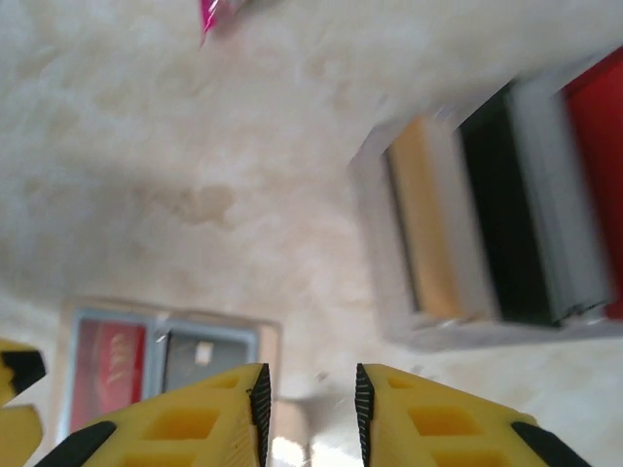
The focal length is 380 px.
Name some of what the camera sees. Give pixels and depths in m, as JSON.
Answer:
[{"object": "holder", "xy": [270, 345], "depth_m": 0.225}, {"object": "rack", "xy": [496, 233], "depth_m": 0.147}]

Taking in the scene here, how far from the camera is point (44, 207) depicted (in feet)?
0.919

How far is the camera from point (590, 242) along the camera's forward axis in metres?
0.128

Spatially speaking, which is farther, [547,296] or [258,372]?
[547,296]

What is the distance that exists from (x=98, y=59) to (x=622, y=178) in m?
0.321

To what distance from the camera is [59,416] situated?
26.0 cm

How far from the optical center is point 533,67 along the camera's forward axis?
0.201 metres

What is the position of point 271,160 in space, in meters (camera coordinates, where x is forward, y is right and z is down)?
(0.236, -0.025, -0.048)

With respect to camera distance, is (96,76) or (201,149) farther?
(96,76)

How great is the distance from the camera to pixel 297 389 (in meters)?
0.220

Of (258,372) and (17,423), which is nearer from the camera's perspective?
(258,372)

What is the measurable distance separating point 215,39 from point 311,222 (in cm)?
14.2

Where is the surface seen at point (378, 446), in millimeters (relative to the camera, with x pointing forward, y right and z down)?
(76, 13, 41)

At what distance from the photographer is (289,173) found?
0.762 ft

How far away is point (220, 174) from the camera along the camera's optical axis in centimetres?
24.4

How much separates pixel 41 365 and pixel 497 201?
0.222m

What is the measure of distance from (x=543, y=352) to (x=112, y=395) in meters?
0.251

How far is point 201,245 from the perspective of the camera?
244 mm
